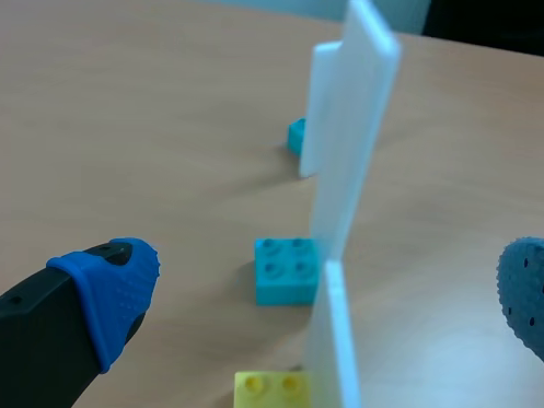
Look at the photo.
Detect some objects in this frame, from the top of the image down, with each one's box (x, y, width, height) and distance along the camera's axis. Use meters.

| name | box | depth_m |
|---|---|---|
| blue toy block | [287, 118, 18, 40] | 0.306 |
| blue toy block | [255, 237, 65, 68] | 0.222 |

